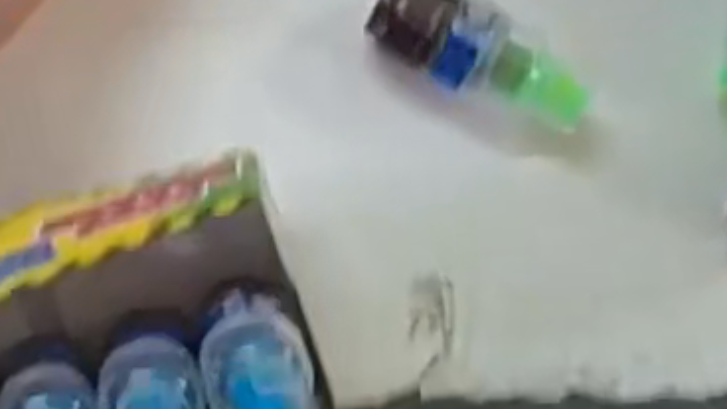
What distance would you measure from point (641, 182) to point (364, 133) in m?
0.097

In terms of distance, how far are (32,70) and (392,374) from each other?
165 millimetres

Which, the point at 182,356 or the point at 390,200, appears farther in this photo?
the point at 390,200

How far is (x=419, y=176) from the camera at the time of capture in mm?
450

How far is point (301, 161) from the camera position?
0.449 meters

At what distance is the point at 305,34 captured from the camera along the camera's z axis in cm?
44.8

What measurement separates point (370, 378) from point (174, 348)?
90 mm

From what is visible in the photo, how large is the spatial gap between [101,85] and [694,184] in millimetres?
210

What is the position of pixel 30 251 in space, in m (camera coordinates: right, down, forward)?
(-0.099, 0.014, 0.374)

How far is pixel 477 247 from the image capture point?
44.8 centimetres

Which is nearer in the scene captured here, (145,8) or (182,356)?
(182,356)

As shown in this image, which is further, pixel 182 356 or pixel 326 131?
pixel 326 131

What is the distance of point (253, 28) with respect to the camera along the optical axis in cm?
44.7

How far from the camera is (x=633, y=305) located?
452mm

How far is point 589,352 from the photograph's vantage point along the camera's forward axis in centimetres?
45.0

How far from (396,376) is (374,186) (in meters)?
0.066

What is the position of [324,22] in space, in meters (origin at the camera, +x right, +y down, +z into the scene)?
(-0.014, -0.064, 0.448)

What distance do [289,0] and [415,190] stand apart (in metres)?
0.081

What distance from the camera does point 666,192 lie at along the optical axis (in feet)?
1.483

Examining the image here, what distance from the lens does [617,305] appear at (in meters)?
0.452

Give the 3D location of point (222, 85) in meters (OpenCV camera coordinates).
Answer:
(-0.050, -0.042, 0.446)
